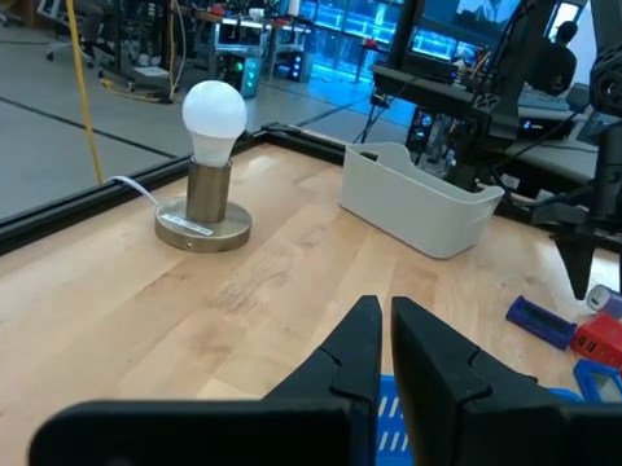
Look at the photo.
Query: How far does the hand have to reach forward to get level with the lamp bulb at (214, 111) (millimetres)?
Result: 297mm from the fingertips.
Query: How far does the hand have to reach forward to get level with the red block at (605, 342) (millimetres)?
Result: 232mm from the fingertips.
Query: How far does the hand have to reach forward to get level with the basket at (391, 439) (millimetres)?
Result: 96mm from the fingertips.
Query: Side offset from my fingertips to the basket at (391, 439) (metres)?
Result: It's 0.017m to the right.
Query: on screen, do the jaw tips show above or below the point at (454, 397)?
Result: The jaw tips appear above the point at (454, 397) in the picture.
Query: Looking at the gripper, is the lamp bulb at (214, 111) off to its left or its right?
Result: Left, as far as I can tell.
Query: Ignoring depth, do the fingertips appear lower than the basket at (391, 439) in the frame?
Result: No.
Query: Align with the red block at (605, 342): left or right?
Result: For the red block at (605, 342), it's right.
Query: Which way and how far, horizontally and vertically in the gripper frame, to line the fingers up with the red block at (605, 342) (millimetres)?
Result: Move the gripper 229mm to the right and 166mm down.
